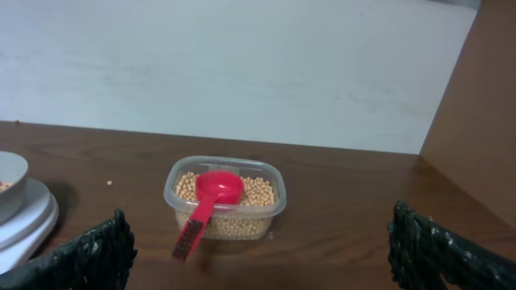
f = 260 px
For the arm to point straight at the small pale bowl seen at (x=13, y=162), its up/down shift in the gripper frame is 3.2 inches down.
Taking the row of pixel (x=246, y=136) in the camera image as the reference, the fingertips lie below it.
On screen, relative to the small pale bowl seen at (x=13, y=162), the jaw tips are lower.
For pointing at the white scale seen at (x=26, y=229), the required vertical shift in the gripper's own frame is down.
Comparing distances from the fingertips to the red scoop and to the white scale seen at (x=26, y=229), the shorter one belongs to the red scoop.
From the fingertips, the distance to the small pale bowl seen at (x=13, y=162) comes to 14.5 inches.
